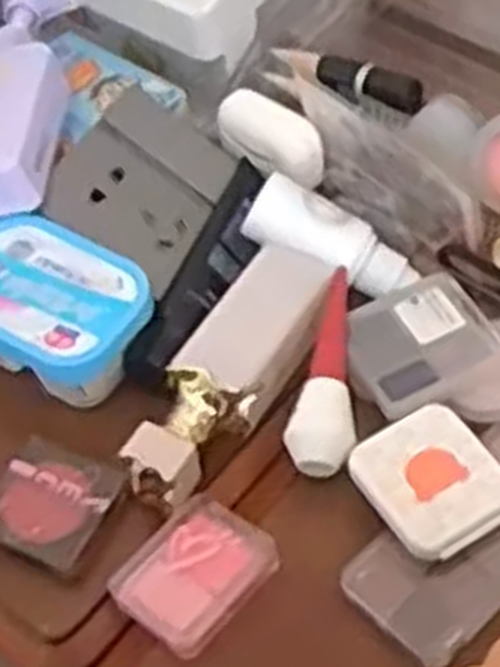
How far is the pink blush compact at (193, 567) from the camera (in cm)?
47.6
